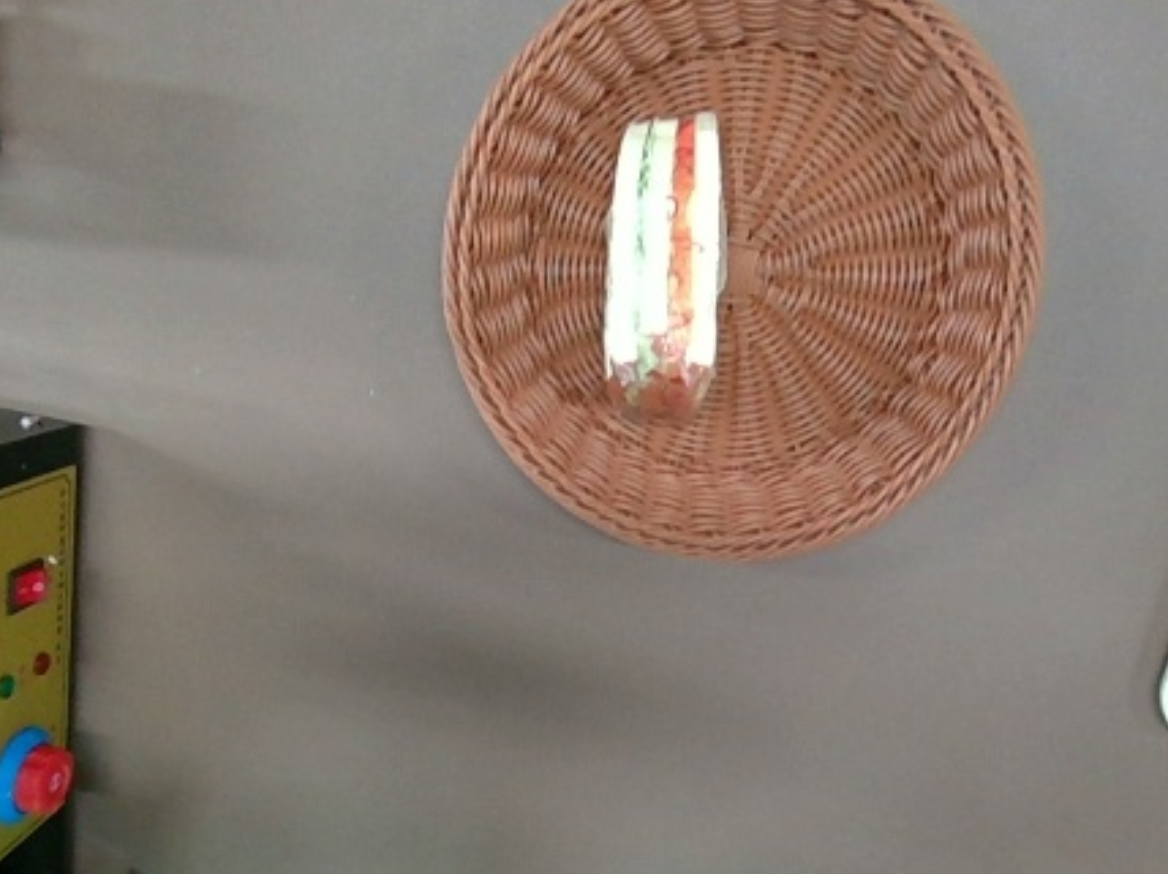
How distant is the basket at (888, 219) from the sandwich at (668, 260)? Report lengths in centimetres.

approx 14.7 centimetres

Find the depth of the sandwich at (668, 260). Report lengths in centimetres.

Depth: 47.2 centimetres.

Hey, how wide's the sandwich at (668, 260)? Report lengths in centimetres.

Probably around 5.4 centimetres.

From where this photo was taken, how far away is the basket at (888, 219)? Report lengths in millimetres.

Roughly 545 millimetres.

